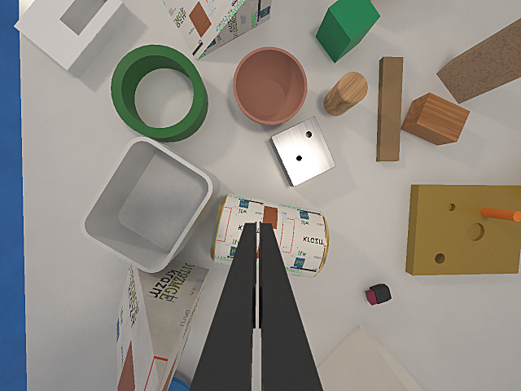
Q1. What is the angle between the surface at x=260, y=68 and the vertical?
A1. 35°

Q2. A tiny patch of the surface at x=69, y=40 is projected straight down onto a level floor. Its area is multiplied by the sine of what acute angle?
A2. 90°

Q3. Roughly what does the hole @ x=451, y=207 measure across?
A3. 1.0 centimeters

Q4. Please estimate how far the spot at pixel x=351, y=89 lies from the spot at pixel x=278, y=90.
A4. 8.3 centimeters

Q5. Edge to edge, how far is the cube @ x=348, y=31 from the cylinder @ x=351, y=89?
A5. 3.2 centimeters

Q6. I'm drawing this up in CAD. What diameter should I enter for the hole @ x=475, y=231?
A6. 2.4 centimeters

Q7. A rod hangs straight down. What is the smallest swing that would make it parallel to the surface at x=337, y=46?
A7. 0°

